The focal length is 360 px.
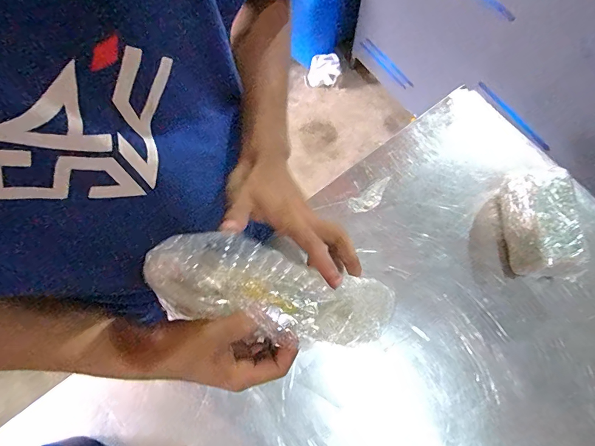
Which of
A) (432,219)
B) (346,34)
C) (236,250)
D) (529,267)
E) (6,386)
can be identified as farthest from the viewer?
(346,34)

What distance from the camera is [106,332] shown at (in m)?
0.330

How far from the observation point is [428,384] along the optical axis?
0.545 m

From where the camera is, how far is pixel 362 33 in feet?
4.812

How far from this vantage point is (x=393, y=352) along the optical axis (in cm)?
56.1

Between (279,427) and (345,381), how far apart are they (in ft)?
0.385

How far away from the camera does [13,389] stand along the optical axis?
1.238 meters

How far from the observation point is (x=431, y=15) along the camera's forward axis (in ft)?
3.856

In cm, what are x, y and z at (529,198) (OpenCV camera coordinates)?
(36.3, -3.8, 56.4)

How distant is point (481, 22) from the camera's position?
3.378 feet

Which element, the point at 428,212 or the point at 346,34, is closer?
the point at 428,212

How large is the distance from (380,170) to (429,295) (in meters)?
0.237

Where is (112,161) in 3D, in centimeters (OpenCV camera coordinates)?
(-12.0, -4.0, 23.5)

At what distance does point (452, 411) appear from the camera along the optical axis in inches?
20.98

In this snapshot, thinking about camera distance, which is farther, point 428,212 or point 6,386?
point 6,386

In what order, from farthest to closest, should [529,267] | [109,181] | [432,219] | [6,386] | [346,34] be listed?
1. [346,34]
2. [6,386]
3. [432,219]
4. [529,267]
5. [109,181]

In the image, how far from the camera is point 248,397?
539 mm

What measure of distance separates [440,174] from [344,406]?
0.428 metres

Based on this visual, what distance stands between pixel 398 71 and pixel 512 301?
1112mm

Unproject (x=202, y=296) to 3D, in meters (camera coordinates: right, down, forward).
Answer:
(-0.083, 0.065, 0.317)

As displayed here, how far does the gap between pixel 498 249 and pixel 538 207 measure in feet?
0.308

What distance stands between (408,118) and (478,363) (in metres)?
1.224

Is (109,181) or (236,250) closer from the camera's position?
(109,181)
